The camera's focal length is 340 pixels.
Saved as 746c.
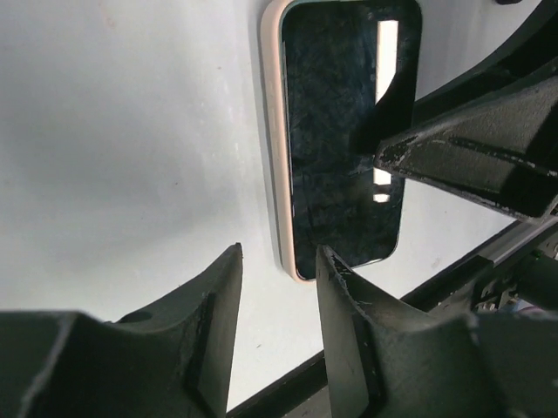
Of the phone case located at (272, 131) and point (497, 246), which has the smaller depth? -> The phone case located at (272, 131).
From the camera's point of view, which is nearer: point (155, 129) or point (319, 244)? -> Point (155, 129).
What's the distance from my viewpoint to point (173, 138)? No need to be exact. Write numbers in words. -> Fourteen centimetres.
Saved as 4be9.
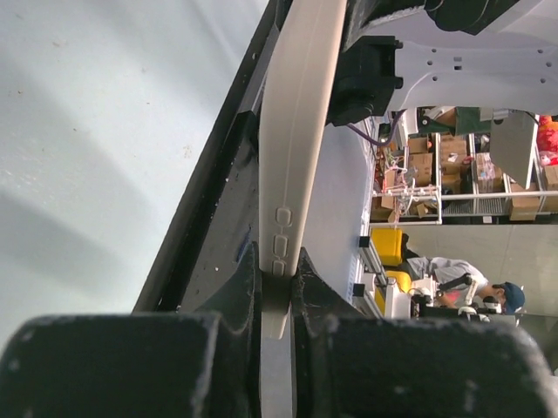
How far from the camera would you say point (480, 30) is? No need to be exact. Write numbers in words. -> Twenty-seven centimetres.
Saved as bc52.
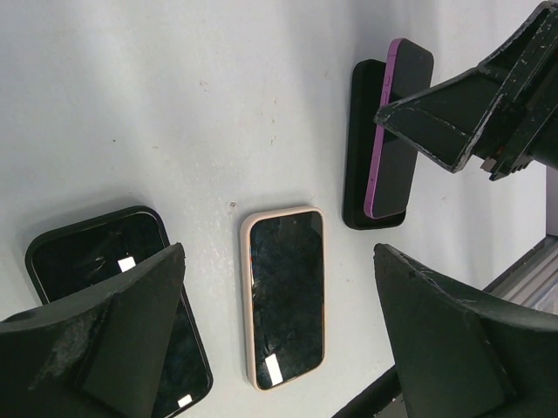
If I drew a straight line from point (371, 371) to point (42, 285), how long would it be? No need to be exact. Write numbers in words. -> Thirty-two centimetres.
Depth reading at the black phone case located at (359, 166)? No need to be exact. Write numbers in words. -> Thirty centimetres.
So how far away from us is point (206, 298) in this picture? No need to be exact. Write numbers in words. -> Twenty-five centimetres.
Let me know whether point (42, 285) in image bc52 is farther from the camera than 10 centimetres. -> Yes.
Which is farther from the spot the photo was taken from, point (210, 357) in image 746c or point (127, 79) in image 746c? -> Point (127, 79) in image 746c.
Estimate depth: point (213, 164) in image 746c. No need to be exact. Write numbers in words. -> Sixteen centimetres.
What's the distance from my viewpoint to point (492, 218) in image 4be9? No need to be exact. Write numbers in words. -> Four hundred eight centimetres.
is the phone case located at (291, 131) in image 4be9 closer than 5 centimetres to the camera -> No.
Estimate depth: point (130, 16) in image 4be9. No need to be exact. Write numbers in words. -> Twenty-five centimetres.
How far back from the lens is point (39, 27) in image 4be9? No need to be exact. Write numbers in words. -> Nineteen centimetres.
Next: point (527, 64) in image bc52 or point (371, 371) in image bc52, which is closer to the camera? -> Point (527, 64) in image bc52.
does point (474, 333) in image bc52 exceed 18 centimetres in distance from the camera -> No.
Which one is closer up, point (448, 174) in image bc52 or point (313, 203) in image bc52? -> Point (313, 203) in image bc52.
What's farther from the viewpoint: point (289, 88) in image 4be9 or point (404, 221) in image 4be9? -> Point (404, 221) in image 4be9.
